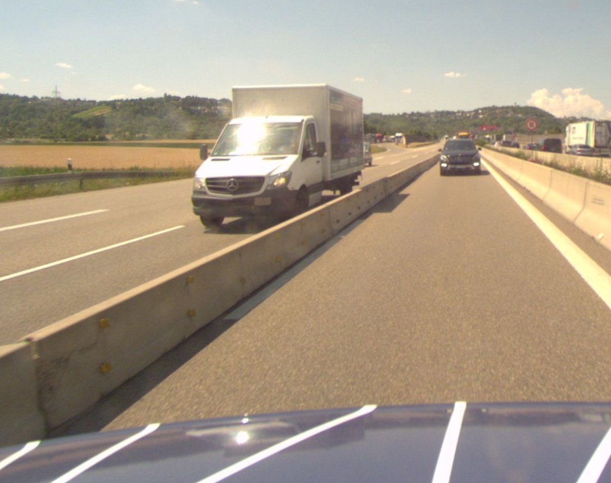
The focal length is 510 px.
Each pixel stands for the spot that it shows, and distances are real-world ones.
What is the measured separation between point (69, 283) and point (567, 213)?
314 inches

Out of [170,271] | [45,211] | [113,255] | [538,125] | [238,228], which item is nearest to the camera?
[170,271]

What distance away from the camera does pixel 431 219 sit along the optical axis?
10.9m

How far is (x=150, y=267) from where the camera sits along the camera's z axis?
28.3 ft

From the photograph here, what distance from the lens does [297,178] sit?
10510mm

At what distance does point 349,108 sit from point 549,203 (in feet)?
19.8

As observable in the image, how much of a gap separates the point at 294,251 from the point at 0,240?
746 cm

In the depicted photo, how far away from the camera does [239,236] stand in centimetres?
1091

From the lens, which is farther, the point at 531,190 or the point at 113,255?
the point at 531,190

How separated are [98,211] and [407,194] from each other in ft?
28.6

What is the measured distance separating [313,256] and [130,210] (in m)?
9.78

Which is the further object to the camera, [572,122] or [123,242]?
[572,122]

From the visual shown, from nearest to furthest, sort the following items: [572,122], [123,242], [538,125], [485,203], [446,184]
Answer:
[123,242], [485,203], [446,184], [538,125], [572,122]

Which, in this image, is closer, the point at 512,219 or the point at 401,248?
the point at 401,248

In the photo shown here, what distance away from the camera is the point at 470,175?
23146 mm

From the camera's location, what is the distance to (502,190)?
15.8 metres

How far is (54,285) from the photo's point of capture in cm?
805

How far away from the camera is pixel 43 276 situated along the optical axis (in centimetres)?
862

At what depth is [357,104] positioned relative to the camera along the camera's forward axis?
1494cm

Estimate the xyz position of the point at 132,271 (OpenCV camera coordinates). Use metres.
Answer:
(-2.24, 0.35, 8.44)

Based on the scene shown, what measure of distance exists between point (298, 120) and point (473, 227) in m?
4.98

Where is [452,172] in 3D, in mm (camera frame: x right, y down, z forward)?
(7519, -3341, 25417)

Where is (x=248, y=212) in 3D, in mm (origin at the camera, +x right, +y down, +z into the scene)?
(-913, -553, 10186)
